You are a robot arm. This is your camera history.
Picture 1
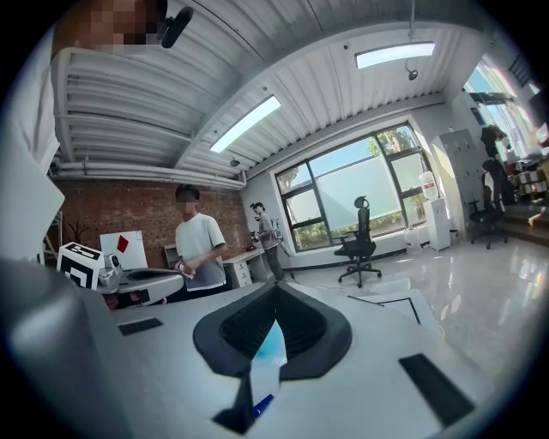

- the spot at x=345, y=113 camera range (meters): 1.94
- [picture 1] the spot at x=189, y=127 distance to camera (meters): 1.50
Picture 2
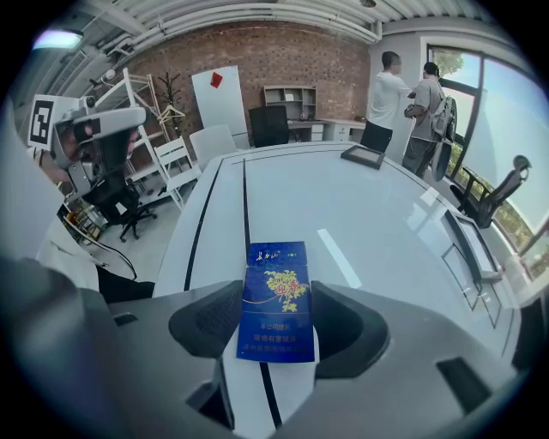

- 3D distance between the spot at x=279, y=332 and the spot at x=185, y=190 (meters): 2.56
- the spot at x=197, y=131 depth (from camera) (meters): 1.71
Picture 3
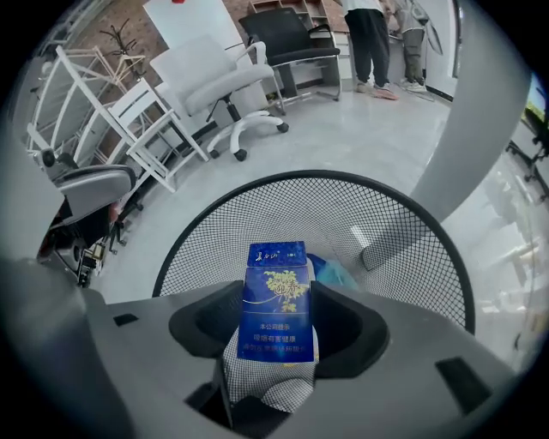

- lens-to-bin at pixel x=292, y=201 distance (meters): 0.43
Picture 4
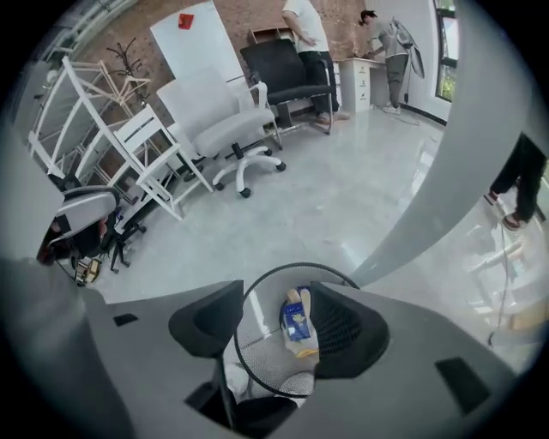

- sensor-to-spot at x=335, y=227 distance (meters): 0.53
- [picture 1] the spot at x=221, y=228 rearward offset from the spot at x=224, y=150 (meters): 0.61
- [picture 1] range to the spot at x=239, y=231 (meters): 3.37
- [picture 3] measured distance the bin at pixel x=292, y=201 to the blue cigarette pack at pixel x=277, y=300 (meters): 0.36
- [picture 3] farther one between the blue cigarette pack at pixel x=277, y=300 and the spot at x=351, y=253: spot at x=351, y=253
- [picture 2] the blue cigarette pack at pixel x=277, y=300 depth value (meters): 0.09
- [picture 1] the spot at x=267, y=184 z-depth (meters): 3.33
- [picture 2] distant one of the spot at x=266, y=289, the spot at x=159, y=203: spot at x=159, y=203
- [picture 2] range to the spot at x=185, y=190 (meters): 2.00
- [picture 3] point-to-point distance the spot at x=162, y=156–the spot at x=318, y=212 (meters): 1.87
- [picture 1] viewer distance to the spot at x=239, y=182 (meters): 3.21
